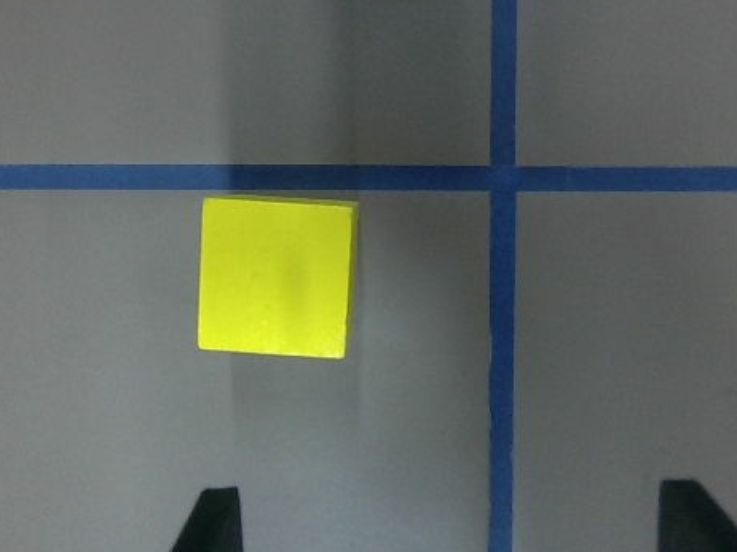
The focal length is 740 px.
Verify: TCP axis passes within 0.043 meters of the yellow block @ 276,254. Reply YES or NO.
NO

What's the remaining forward stroke to the yellow block @ 276,254?
about 0.089 meters

